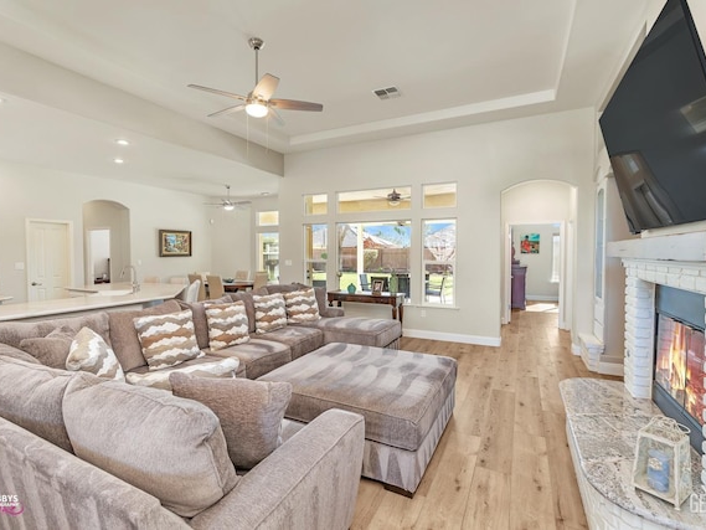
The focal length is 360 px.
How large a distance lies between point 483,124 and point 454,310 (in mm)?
2731

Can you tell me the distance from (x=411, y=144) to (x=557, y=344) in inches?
145

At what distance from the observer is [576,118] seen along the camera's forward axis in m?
4.76

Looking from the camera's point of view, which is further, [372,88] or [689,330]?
[372,88]

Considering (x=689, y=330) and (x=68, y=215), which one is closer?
(x=689, y=330)

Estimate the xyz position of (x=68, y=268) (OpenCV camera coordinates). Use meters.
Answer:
(-5.49, 0.07, 6.82)

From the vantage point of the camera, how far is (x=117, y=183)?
7570 mm

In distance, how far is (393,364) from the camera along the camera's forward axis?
2830 millimetres

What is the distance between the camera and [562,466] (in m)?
2.38

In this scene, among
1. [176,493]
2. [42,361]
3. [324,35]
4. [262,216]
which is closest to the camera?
[176,493]

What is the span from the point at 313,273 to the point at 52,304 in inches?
157

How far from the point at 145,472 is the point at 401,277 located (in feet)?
17.1

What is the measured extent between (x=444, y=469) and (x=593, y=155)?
433 centimetres

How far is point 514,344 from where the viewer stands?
17.6 feet

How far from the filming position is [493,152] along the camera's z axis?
5.19 m

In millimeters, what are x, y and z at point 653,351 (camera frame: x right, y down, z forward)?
(2164, 628, 2691)

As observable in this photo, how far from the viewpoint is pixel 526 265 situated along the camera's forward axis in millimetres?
9714

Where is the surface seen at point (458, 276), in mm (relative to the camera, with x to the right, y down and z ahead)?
(1580, 169, 5509)

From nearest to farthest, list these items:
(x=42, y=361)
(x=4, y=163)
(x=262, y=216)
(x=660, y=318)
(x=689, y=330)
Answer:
(x=42, y=361), (x=689, y=330), (x=660, y=318), (x=4, y=163), (x=262, y=216)

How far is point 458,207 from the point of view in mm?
5450

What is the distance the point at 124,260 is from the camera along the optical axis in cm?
816

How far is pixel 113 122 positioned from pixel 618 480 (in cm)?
523

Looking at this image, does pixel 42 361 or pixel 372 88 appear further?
pixel 372 88
